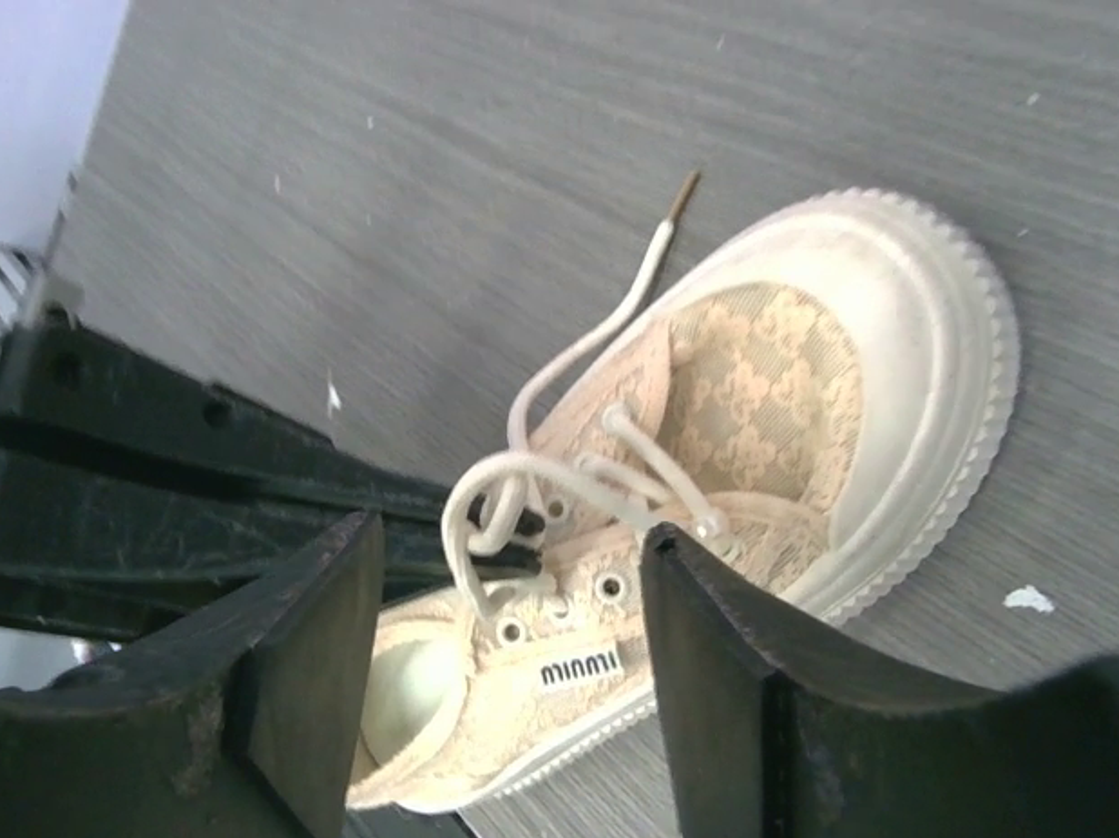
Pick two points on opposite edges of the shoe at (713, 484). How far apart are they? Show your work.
Real span ≈ 22.3 cm
Edges: (437, 811), (940, 217)
Apparent span = √((940 − 437)² + (811 − 217)²) = 778 px
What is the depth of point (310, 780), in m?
0.095
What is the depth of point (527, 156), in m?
0.301
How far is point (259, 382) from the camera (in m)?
0.397
